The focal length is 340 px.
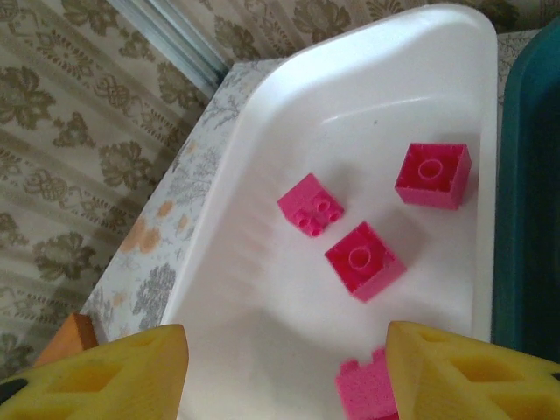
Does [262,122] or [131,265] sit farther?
[131,265]

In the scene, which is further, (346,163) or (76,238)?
(76,238)

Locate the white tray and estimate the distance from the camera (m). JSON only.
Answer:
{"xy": [262, 122], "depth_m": 0.260}

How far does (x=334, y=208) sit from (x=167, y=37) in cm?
36.8

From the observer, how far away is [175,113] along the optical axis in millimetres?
496

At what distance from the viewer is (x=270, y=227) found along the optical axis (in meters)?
0.257

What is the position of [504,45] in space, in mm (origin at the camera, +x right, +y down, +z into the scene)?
(152, -113, 232)

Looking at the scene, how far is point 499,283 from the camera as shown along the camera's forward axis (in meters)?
0.111

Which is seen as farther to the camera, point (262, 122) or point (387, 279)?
point (262, 122)

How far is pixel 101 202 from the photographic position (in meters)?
0.454

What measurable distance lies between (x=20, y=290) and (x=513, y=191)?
0.507 m

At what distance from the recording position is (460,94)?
0.693ft

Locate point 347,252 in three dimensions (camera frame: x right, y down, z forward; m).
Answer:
(0.037, 0.025, 0.196)

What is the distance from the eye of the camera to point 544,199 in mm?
160

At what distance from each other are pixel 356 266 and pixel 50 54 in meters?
0.413

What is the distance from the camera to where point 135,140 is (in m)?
0.466

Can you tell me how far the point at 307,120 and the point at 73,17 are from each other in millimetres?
319

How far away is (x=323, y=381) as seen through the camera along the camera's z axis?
0.629ft
